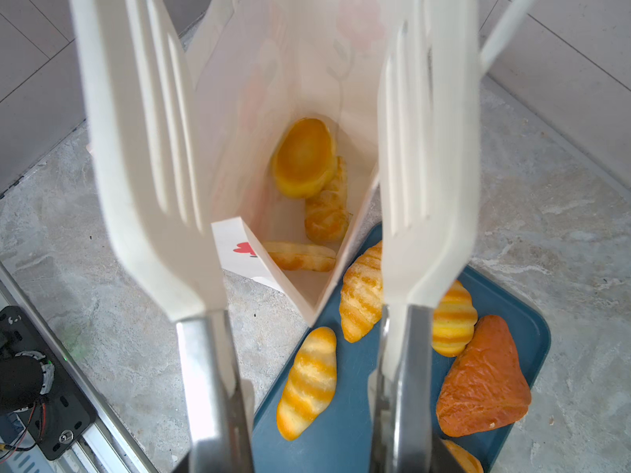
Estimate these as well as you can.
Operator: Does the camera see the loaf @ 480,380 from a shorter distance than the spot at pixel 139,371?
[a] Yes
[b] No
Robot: [a] Yes
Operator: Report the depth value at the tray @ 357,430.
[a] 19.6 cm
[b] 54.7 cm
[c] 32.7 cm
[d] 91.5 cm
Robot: [c] 32.7 cm
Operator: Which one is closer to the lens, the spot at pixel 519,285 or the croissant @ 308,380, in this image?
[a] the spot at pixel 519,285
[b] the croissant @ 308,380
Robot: [b] the croissant @ 308,380
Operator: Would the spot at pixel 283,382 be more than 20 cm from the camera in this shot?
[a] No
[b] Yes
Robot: [b] Yes
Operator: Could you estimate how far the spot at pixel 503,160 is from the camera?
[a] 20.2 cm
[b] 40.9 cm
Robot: [b] 40.9 cm
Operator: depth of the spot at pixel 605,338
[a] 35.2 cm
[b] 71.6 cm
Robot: [a] 35.2 cm
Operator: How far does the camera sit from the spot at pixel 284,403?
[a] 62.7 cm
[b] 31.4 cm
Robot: [b] 31.4 cm
